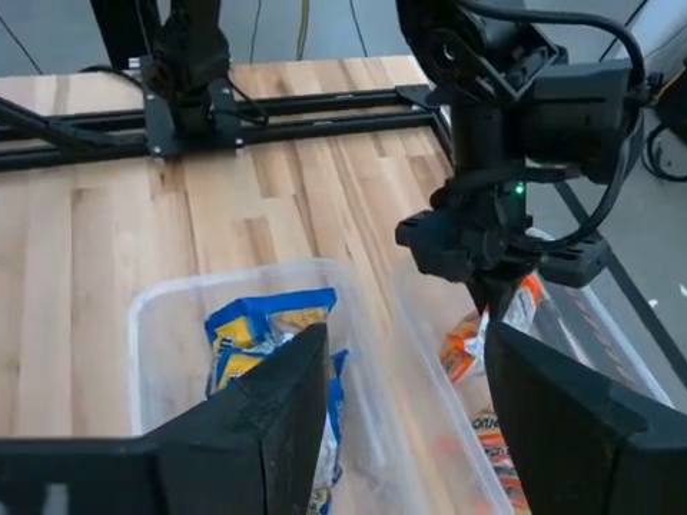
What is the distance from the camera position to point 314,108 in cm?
73.5

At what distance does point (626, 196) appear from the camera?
1.99 meters

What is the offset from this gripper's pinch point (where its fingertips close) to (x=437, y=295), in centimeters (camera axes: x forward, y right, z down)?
(48.1, 10.4, 2.9)

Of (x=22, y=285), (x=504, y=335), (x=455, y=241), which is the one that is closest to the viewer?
(x=504, y=335)

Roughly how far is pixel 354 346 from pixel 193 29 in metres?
0.38

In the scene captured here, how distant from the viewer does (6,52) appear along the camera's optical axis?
195.5 centimetres

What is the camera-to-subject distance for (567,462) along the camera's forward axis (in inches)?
2.76

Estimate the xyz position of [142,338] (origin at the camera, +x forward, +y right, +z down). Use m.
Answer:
(0.376, -0.158, 0.064)

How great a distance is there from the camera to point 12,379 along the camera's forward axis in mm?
478

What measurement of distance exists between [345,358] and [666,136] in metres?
2.49

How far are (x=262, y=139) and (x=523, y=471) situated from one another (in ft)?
2.16

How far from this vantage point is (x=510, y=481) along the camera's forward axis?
0.42 meters

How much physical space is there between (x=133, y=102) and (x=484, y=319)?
594 millimetres

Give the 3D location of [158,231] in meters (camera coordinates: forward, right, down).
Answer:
(0.592, -0.230, -0.033)

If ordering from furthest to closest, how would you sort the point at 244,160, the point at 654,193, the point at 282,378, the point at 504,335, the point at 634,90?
the point at 654,193 → the point at 244,160 → the point at 634,90 → the point at 504,335 → the point at 282,378

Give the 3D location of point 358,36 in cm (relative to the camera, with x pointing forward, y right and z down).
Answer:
(231.5, 7.7, -109.8)

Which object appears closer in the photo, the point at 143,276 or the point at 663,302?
the point at 143,276

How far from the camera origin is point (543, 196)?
192.9cm

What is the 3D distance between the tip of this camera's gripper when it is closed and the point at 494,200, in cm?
26.7

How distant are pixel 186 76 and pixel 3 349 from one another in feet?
1.16

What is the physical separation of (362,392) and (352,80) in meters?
0.57

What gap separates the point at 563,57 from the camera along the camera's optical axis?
1.090ft

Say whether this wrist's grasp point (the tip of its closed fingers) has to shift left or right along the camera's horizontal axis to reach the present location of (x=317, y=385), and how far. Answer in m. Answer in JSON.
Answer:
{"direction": "left", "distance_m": 0.021}

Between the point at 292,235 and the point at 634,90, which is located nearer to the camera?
the point at 634,90

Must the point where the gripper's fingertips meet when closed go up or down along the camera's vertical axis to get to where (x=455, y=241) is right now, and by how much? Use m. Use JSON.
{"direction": "up", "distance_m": 0.032}

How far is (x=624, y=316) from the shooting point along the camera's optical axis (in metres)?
1.66

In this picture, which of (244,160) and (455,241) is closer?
(455,241)
